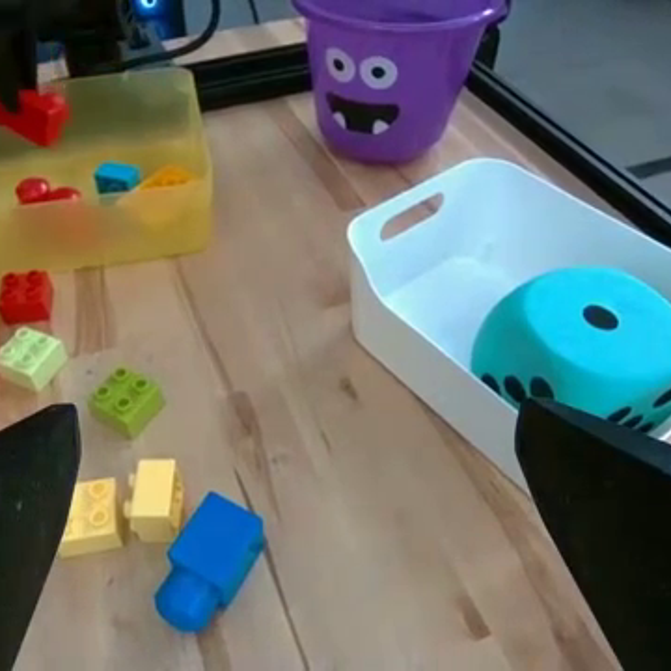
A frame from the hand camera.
The small blue block at column 215, row 550 — how much sideways and how much up or down to line up in cm? Reply in plain English.
Answer:
The move is 3.0 centimetres to the left and 14.0 centimetres down.
Does aligning the hand with the teal die at column 584, row 342 involve moving right? Yes or no?
Answer:
yes
From the wrist camera view, is the white tray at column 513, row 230 on the gripper's left side? Yes or no?
Answer:
no
